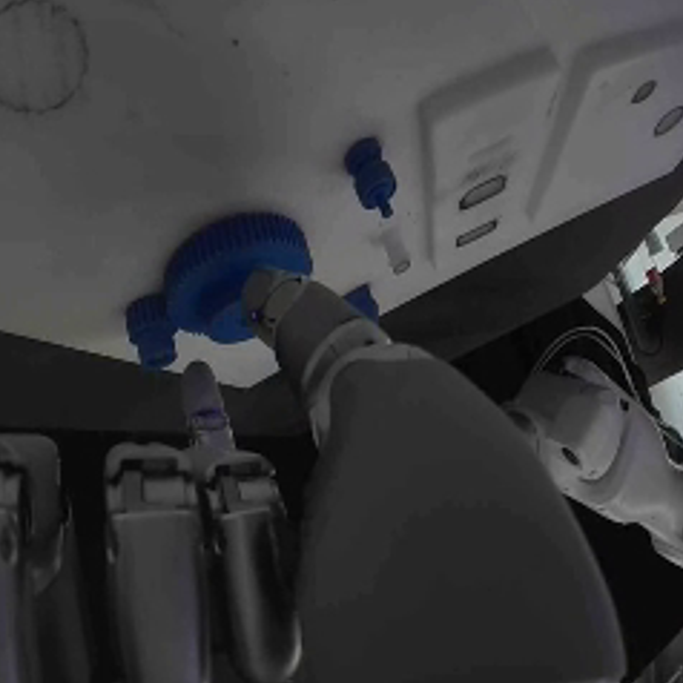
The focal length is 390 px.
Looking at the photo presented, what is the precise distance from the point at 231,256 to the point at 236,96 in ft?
0.165

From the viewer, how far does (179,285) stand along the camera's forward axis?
0.133 meters

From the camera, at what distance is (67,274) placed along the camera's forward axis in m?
0.109

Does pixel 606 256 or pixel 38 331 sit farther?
pixel 606 256

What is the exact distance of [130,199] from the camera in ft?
0.335

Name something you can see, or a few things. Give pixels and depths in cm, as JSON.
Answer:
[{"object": "gear", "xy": [225, 271], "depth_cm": 13.7}]

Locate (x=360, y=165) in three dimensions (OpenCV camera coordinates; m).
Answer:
(0.007, -0.049, 0.129)

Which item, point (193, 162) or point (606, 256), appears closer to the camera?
point (193, 162)

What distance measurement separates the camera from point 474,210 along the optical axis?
187mm

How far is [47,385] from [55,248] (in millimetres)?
103

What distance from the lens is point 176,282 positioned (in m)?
0.133

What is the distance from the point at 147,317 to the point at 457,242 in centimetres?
16.2

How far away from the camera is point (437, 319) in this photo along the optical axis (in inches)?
15.00

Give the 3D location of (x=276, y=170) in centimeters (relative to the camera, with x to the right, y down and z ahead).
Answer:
(-2.1, -4.6, 12.3)

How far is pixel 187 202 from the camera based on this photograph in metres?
0.116

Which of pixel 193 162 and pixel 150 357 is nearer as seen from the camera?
pixel 193 162

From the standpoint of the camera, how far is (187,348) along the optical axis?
201mm

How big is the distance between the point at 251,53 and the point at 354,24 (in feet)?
0.087
